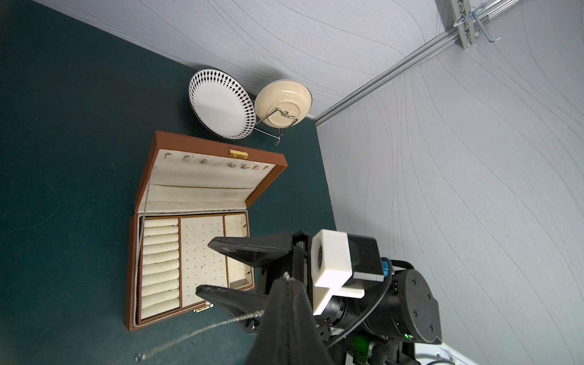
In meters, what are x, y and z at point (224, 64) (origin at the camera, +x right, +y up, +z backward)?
(-0.192, 0.316, -0.615)

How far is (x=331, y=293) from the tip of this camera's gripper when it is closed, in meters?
0.09

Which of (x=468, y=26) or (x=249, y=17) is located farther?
(x=468, y=26)

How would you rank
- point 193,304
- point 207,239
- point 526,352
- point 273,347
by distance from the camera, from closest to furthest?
point 273,347 < point 193,304 < point 207,239 < point 526,352

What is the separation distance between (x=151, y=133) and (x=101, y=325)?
343mm

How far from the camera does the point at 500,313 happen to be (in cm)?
51.9

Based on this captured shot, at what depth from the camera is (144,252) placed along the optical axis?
0.34m

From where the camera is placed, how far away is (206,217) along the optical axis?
0.43 metres

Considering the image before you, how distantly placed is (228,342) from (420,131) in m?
0.78

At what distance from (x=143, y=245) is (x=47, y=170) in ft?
0.64

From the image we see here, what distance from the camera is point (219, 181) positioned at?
0.40 metres

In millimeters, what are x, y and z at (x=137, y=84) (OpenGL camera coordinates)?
(-349, 199, -472)

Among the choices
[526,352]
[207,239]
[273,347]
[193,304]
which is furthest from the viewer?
[526,352]

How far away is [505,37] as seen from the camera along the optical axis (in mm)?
549

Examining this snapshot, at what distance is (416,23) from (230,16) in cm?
52.1

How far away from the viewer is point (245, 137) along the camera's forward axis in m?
0.60

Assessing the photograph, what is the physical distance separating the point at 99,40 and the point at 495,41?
0.99 metres

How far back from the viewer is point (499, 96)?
54.9cm

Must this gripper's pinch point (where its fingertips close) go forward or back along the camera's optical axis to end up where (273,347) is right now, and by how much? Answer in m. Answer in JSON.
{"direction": "back", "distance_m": 0.036}

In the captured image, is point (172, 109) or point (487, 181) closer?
point (172, 109)

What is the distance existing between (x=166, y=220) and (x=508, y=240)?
0.80 m

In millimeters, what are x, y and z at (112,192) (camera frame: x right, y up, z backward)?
(-333, -29, -386)

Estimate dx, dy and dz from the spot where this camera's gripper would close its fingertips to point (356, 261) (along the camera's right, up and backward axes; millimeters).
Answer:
(52, -11, -62)

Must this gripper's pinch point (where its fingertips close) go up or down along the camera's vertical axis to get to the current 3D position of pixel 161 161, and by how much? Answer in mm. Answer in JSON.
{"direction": "up", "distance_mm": 71}

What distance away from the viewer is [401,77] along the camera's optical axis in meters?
0.74

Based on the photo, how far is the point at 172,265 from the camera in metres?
0.36

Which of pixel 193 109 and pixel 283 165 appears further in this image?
pixel 193 109
